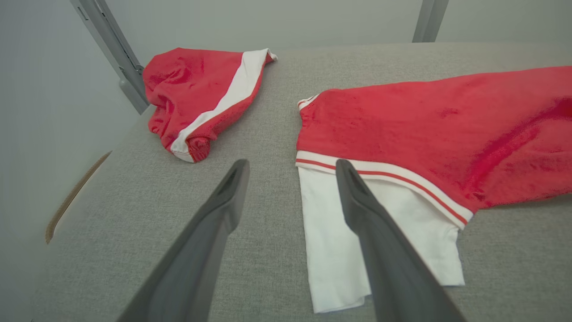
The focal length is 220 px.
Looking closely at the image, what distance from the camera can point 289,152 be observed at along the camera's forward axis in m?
0.243

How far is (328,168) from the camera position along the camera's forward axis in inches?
8.50

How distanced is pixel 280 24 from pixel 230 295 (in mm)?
719

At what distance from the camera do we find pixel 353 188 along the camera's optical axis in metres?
0.084

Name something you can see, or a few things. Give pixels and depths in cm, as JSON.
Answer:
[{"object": "sleeve", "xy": [339, 250], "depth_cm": 17.5}]

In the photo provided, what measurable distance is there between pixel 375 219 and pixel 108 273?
238mm

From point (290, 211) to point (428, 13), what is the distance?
754mm

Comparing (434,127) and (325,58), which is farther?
(325,58)

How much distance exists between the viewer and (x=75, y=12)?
0.559 m

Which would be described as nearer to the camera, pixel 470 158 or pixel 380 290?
pixel 380 290

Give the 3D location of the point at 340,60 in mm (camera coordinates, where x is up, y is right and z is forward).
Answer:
(163, 94, 376)

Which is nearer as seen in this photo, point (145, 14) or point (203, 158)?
point (203, 158)

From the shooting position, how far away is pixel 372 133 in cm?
21.3

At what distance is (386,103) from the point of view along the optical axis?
22.9 cm

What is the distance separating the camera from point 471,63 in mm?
327

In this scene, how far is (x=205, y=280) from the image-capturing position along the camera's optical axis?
0.211 feet

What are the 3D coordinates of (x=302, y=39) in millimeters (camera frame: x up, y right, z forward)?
(371, 55, 699)

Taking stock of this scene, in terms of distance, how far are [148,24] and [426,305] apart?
3.056 ft
